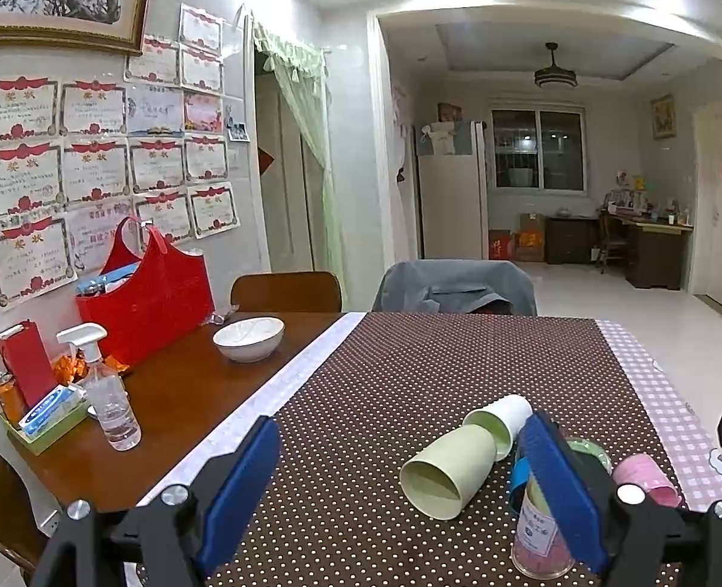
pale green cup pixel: x=451, y=475
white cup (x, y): x=502, y=421
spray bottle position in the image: x=108, y=394
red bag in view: Yes.
